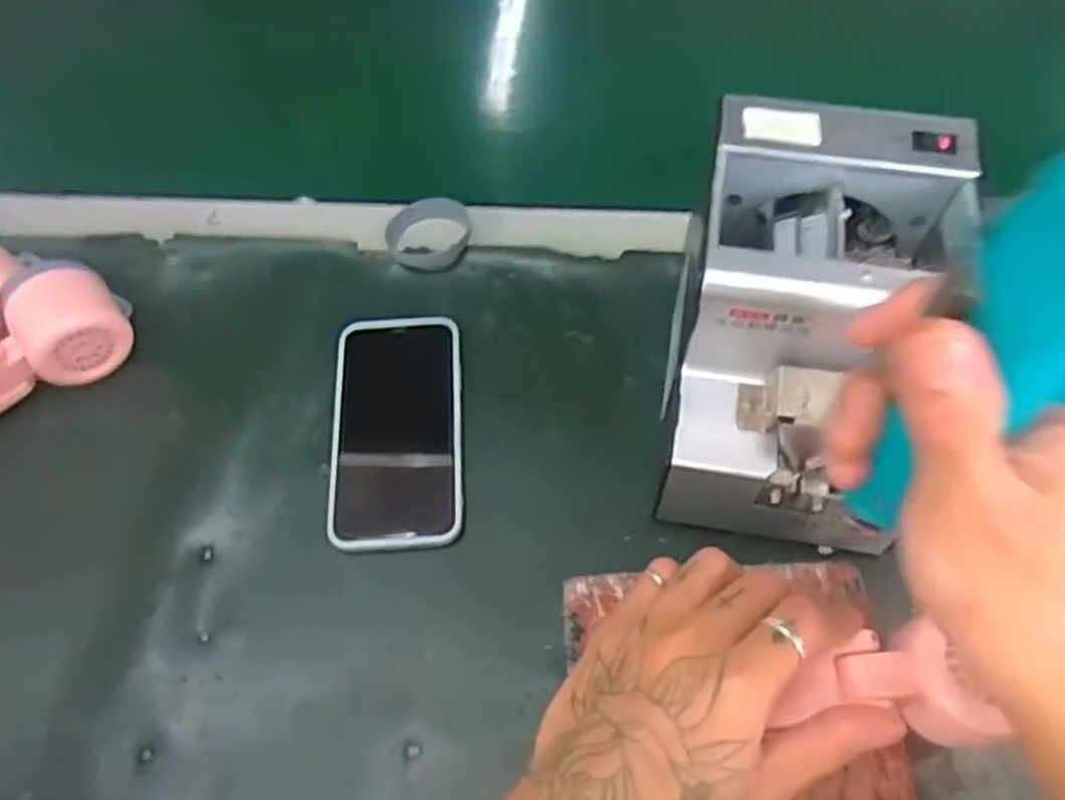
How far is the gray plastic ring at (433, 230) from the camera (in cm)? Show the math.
Opposite edges: (384, 234), (471, 234)
Actual size across the line of sight ≈ 5.9 cm
Size in the image = 471 − 384 = 87 px
Focal length ≈ 810 px
Distance = focal length × actual size ÷ size in the image = 810 × 5.9 ÷ 87 = 54.9 cm
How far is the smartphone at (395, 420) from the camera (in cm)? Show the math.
Opposite edges: (393, 319), (393, 551)
Actual size across the line of sight ≈ 13.6 cm
Size in the image = 551 − 319 = 232 px
Distance = focal length × actual size ÷ size in the image = 810 × 13.6 ÷ 232 = 47.5 cm
